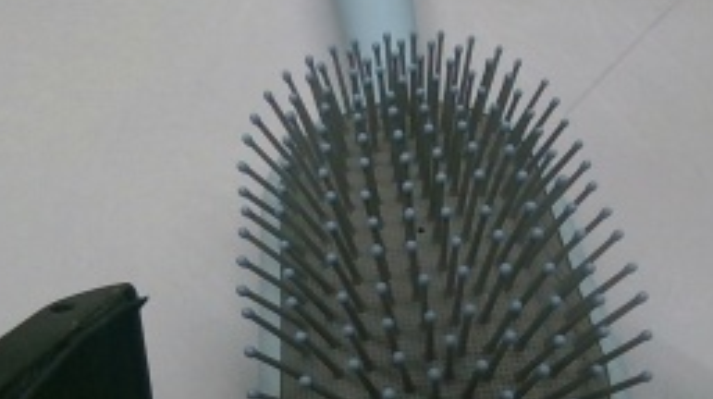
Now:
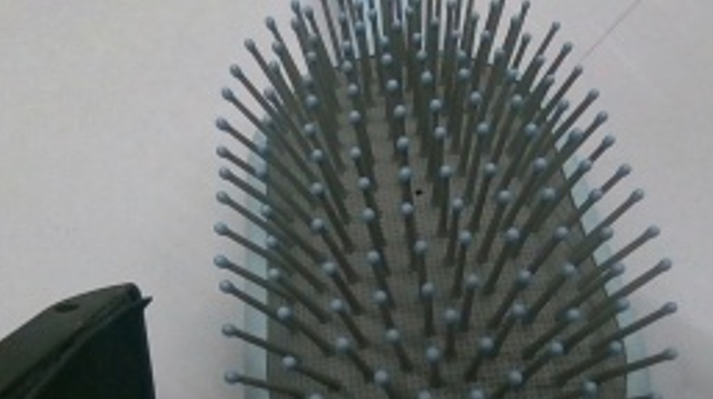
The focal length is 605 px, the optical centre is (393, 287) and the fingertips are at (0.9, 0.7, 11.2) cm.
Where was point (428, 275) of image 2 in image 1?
[429, 304]
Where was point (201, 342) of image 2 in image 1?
[216, 365]
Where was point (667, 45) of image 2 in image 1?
[647, 99]
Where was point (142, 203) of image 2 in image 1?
[161, 236]
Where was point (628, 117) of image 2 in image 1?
[612, 164]
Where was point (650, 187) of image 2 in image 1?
[631, 227]
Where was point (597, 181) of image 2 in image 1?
[582, 222]
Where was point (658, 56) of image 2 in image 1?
[640, 109]
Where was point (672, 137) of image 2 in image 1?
[653, 182]
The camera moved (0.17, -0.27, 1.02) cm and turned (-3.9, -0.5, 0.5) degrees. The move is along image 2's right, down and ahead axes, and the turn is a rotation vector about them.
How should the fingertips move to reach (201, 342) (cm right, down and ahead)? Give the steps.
In image 1: (216, 365)
Lens distortion: small
Corrected for the turn = (216, 365) rotated by (3.9, 0.5, -0.5) degrees = (223, 325)
Disparity in x = 223 − 201 = 22 px
Pixels from centre = 223 − 393 = -170 px
Depth = (focal length × move right − pixels from centre × move ahead) / disparity = (605 × 0.17 − (-170) × 1.02) / 22 = (102.85 − (-173.4)) / 22 = 276.25 / 22 = 12.6 cm
Right of the camera = (x − centre x) × depth / focal length = (201 − 393) × 12.6 / 605 = -4.0 cm
Down from the camera = (y − centre y) × depth / focal length = (342 − 287) × 12.6 / 605 = 1.1 cm
From the fingertips = (right, down, depth) − fingertips = (-4.0, 1.1, 12.6) − (0.9, 0.7, 11.2) = (-4.9, 0.4, 1.4) cm
If I closed now, would that point be between the fingertips? maybe
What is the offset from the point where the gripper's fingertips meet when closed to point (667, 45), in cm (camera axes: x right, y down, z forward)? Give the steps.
In image 1: (647, 99)
Lens distortion: small
Corrected for the turn = (647, 99) rotated by (3.9, 0.5, -0.5) degrees = (658, 50)
Disparity in x = 658 − 667 = -9 px, too small to triangulate
Depth ≈ 17.1 cm
Right of the camera = (x − centre x) × depth / focal length = (667 − 393) × 17.1 / 605 = 7.7 cm
Down from the camera = (y − centre y) × depth / focal length = (45 − 287) × 17.1 / 605 = -6.8 cm
From the fingertips = (right, down, depth) − fingertips = (7.7, -6.8, 17.1) − (0.9, 0.7, 11.2) = (6.8, -7.5, 5.9) cm
If I closed now, would that point be between the fingertips? no
